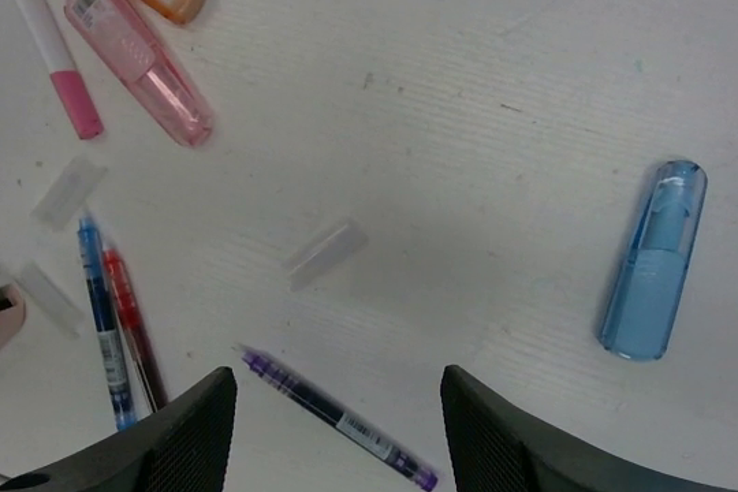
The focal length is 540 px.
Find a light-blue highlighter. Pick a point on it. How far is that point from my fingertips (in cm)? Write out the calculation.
Where the fingertips would meet: pixel (339, 365), depth ≈ 14.9 cm
Light-blue highlighter: pixel (651, 257), depth ≈ 22.3 cm
Ahead = object depth − fingertip depth = 22.3 − 14.9 = 7.4 cm
Right of the fingertips ≈ 13.0 cm
Down from the fingertips ≈ -3.6 cm
Straight-line distance = √(ahead² + right² + down²) = √(7.4² + 13.0² + (-3.6)²) = 15.4 cm
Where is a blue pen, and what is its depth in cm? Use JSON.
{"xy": [101, 319], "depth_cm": 27.7}
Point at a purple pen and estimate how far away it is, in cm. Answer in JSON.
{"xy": [342, 420], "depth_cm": 26.6}
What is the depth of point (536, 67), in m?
0.22
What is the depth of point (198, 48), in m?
0.24
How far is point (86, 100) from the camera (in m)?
0.25
